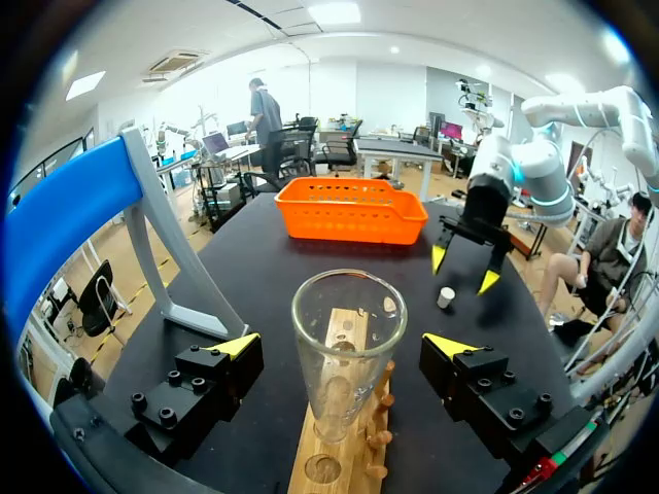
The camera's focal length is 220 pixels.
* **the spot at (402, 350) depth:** 0.25 m
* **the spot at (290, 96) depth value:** 3.97 m
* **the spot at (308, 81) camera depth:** 3.74 m
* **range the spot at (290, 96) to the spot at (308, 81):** 0.54 m
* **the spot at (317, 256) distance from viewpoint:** 0.39 m
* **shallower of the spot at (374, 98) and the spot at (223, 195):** the spot at (223, 195)
